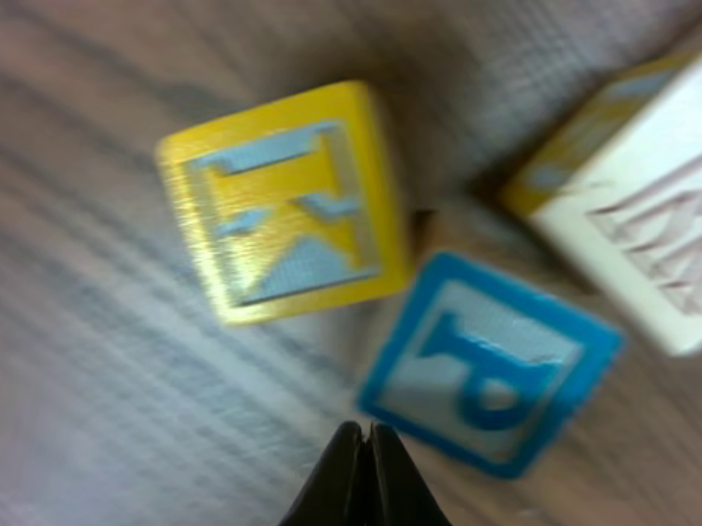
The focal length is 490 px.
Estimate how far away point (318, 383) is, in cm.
11.0
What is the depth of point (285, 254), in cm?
7.1
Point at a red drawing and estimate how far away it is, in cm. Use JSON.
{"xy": [689, 262], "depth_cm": 6.5}
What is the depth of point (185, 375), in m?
0.11
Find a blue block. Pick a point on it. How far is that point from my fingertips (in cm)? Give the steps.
Where the fingertips would meet: pixel (362, 449), depth ~ 9.5 cm
Blue block: pixel (496, 355), depth ~ 7.1 cm
Ahead = object depth - fingertip depth = 7.1 - 9.5 = -2.4 cm
Right of the fingertips ~ 2.0 cm
Down from the fingertips ~ -2.2 cm
Total distance = sqrt(ahead**2 + right**2 + down**2) = sqrt((-2.4)**2 + 2.0**2 + (-2.2)**2) = 3.8 cm
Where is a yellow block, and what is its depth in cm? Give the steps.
Pixel: (279, 176)
Edge pixels: (187, 239), (393, 180)
Apparent size = sqrt((393 - 187)**2 + (239 - 180)**2) = 214 px
Physical size ~ 3.1 cm
Distance from the camera = focal length * physical size / apparent size = 490 * 3.1 / 214 = 7.1 cm
